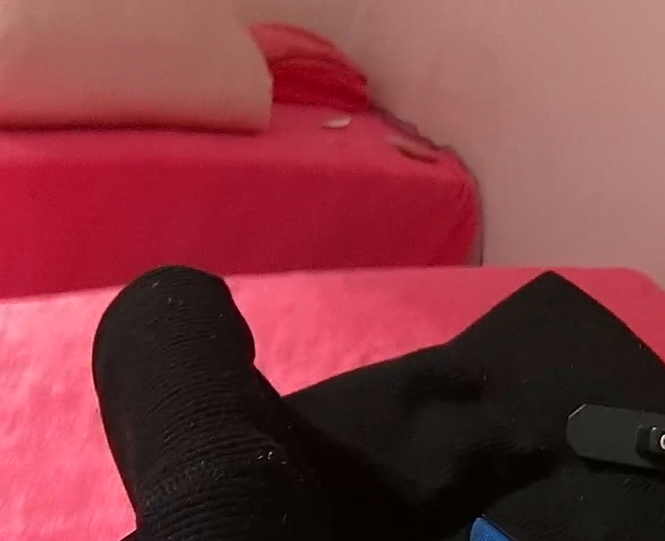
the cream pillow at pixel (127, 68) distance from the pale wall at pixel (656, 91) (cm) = 85.3
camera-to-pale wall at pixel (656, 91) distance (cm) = 82.7
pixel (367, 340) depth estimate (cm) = 44.7
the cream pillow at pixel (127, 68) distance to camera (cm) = 85.6
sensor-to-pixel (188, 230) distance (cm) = 86.4
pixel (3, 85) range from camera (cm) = 75.9
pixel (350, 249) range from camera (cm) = 102.3
